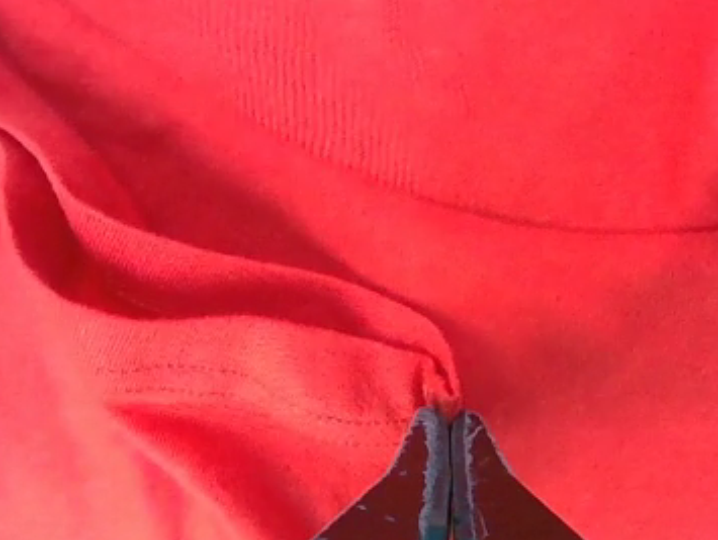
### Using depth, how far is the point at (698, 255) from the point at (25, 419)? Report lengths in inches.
Around 5.7 in

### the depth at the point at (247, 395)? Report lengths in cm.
Around 15.5 cm

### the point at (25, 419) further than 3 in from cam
Yes

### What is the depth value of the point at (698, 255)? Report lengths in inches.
Around 5.3 in

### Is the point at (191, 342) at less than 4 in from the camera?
No

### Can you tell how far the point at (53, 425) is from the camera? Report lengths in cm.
Around 18.0 cm

